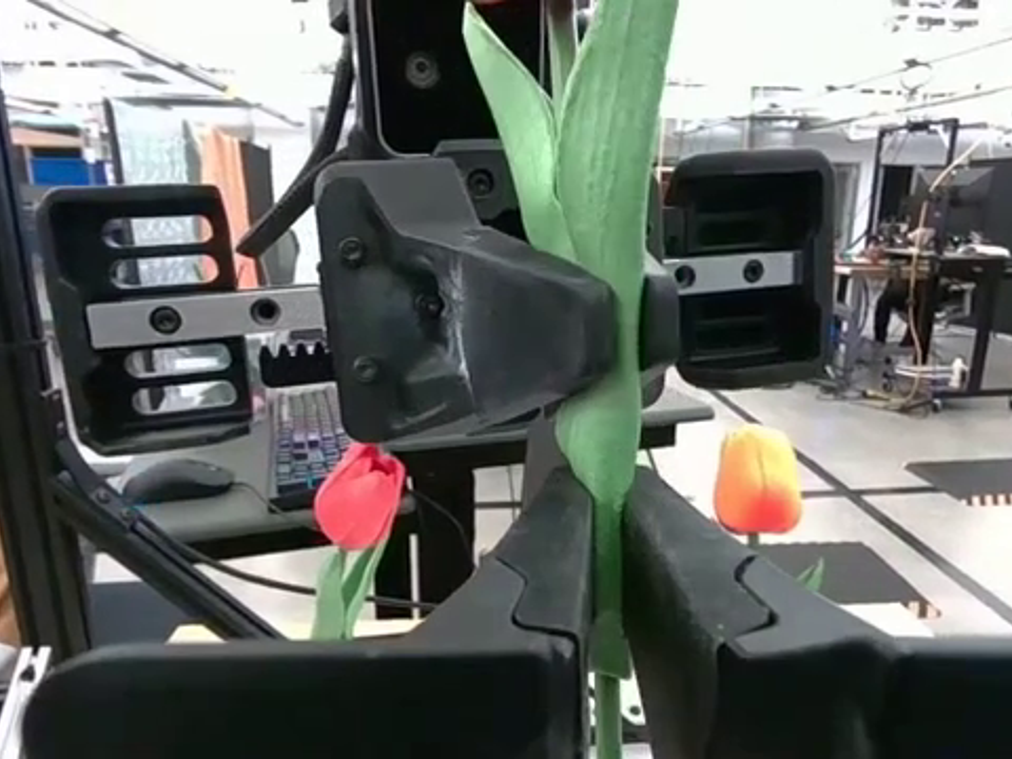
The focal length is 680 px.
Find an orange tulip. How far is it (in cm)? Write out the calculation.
Position in the image: (760, 504)
Edge pixels: (759, 426), (759, 532)
Size in the image = 532 - 426 = 106 px
True size: about 4.3 cm
Distance from the camera = focal length * true size / size in the image = 680 * 4.3 / 106 = 27.6 cm
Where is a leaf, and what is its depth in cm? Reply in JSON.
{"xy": [327, 580], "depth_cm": 28.5}
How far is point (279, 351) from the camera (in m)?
0.166
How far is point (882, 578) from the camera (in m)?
2.438
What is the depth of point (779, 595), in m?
0.065
